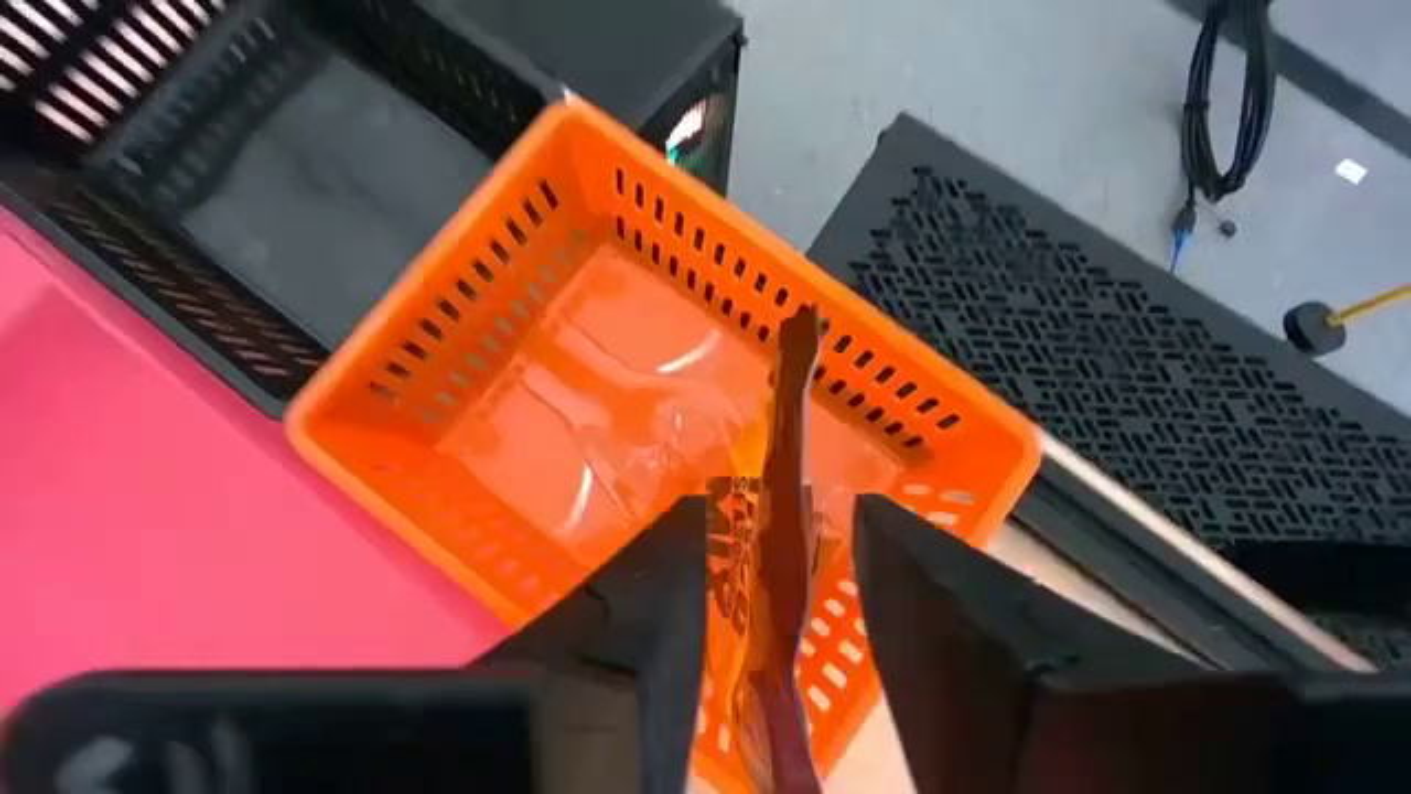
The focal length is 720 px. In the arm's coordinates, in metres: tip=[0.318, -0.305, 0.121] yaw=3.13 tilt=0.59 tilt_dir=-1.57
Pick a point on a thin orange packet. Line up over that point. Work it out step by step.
Thin orange packet: at (777, 497)
Where the gripper would land: (777, 521)
Error right in the image ≈ 0.000 m
Error up in the image ≈ 0.003 m
Image right, in the arm's axes = (cos(yaw), sin(yaw)) = (cos(3.13), sin(3.13)) = (-1.000, 0.012)
Image up, in the arm's axes = (-sin(yaw), cos(yaw)) = (-0.012, -1.000)
Move = error right × image right + error up × image up = 0.000 × (-1.000, 0.012) + 0.003 × (-0.012, -1.000) = (0.000, -0.003) m
New position = tip + move = (0.318, -0.305) + (0.000, -0.003) = (0.318, -0.308) m
Length of the move = √(0.000² + (-0.003)²) = 0.003 m
Lined up before the move (within 0.02 m)? 0.003 < 0.02, so yes
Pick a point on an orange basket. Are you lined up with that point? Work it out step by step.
Orange basket: at (660, 451)
Where the gripper would land: (777, 521)
Error right in the image ≈ -0.026 m
Error up in the image ≈ 0.029 m
Image right, in the arm's axes = (cos(yaw), sin(yaw)) = (cos(3.13), sin(3.13)) = (-1.000, 0.012)
Image up, in the arm's axes = (-sin(yaw), cos(yaw)) = (-0.012, -1.000)
Move = error right × image right + error up × image up = -0.026 × (-1.000, 0.012) + 0.029 × (-0.012, -1.000) = (0.026, -0.029) m
New position = tip + move = (0.318, -0.305) + (0.026, -0.029) = (0.344, -0.334) m
Length of the move = √(0.026² + (-0.029)²) = 0.039 m
Lined up (within 0.02 m)? 0.039 ≥ 0.02, so no
